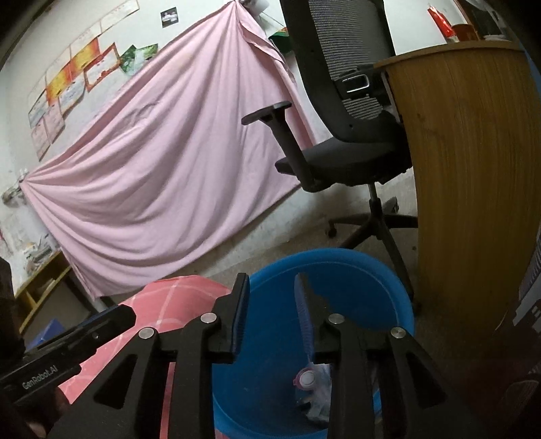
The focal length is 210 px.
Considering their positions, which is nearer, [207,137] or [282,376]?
[282,376]

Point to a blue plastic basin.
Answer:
(355, 267)

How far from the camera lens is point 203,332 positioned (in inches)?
2.71

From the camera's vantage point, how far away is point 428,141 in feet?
1.007

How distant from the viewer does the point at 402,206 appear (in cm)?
98.6

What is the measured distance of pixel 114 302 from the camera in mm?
1162

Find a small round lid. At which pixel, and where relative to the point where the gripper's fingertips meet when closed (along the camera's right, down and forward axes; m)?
(308,378), offset (0.079, 0.273, 0.201)

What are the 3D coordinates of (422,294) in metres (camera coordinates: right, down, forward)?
(0.532, 0.241, 0.544)

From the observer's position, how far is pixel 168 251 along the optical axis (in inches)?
40.58

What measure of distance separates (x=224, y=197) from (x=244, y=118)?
1.668 feet

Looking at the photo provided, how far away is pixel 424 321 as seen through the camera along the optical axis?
0.507 meters

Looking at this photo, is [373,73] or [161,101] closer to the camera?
[373,73]

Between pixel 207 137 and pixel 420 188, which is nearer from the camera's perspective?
pixel 420 188

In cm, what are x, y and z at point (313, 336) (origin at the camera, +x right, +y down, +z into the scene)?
(1.7, 4.3, 7.0)

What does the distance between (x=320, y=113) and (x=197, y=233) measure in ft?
2.817

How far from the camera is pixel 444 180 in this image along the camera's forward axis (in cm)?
31.1

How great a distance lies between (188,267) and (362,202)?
3.742ft

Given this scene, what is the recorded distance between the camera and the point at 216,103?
2.819 feet

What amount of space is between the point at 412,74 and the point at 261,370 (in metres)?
0.609
